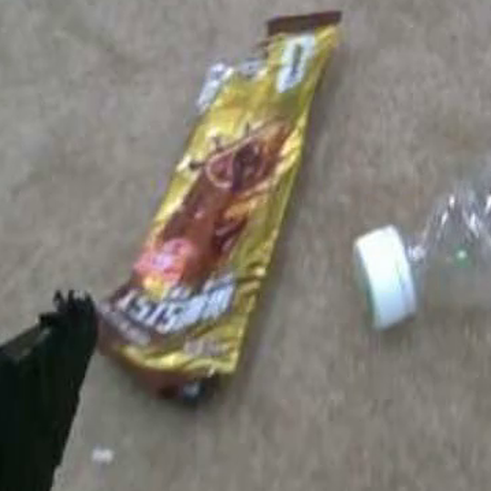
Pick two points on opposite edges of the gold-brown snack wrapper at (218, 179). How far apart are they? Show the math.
True size ≈ 20.6 cm
Opposite edges: (150, 388), (272, 18)
Size in pixels = sqrt((272 - 150)^2 + (388 - 18)^2) = 390 px
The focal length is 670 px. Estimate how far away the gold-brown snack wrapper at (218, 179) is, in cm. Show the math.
Depth = focal length * true size / size in pixels = 670 * 20.6 / 390 = 35.4 cm
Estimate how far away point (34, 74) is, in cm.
43.9
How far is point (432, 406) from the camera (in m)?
0.284
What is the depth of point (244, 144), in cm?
36.9
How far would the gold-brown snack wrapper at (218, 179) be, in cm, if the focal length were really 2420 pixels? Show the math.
Depth = focal length * true size / size in pixels = 2420 * 20.6 / 390 = 127.8 cm
